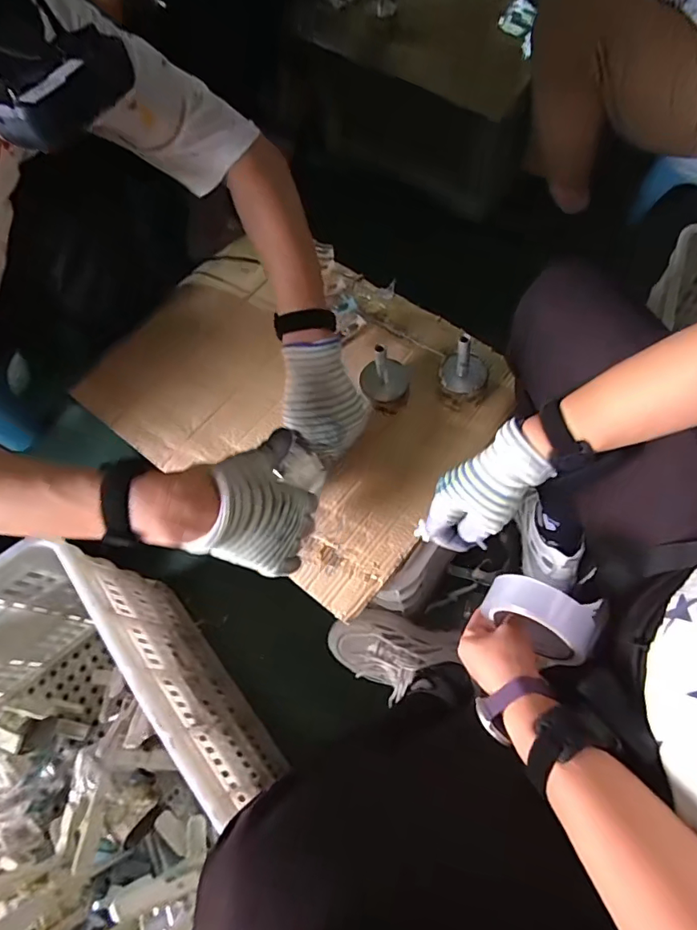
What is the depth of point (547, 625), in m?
0.459
